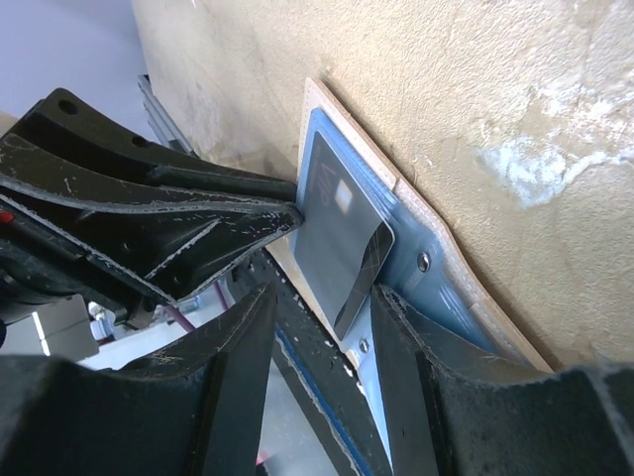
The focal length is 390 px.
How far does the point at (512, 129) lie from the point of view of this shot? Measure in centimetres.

9 cm.

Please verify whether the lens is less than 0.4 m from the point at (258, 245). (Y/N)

Y.

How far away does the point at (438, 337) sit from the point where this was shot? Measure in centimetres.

9 cm.

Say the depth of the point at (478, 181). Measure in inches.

4 in.

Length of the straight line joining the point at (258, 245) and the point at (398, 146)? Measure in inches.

3 in.

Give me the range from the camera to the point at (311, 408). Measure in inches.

11 in.

